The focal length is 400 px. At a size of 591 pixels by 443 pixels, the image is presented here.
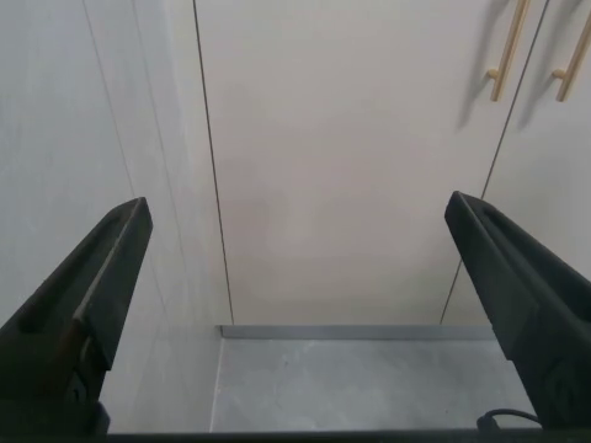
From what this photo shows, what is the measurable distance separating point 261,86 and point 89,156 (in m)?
0.294

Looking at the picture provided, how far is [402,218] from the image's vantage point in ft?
2.083

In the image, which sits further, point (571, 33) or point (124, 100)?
point (571, 33)

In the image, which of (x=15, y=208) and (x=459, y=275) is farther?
(x=459, y=275)

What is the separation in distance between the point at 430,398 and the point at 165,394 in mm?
555

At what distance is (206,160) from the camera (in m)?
0.552

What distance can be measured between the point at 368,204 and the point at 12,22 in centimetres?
50.6

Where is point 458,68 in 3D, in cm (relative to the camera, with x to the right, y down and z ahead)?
(19.9, -18.8, 50.1)

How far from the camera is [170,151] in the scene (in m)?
0.442

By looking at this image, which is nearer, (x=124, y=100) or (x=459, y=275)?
(x=124, y=100)

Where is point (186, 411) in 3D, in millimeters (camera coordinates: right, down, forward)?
(-146, 255, 521)

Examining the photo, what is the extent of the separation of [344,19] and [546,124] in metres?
0.321

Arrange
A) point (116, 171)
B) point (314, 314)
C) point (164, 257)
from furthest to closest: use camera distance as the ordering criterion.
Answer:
1. point (314, 314)
2. point (164, 257)
3. point (116, 171)

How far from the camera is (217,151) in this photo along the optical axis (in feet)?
1.794

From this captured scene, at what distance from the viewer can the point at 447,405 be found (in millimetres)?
766

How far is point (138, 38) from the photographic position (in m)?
0.334

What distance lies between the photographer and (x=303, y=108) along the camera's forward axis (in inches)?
20.40

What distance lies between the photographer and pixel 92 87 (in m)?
0.251

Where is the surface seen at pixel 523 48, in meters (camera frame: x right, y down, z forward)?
(0.273, -0.207, 0.493)

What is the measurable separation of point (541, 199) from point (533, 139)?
11.5 centimetres

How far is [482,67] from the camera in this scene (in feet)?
1.650

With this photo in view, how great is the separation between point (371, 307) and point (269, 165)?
1.157 feet

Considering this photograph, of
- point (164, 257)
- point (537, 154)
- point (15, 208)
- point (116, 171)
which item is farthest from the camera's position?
point (537, 154)
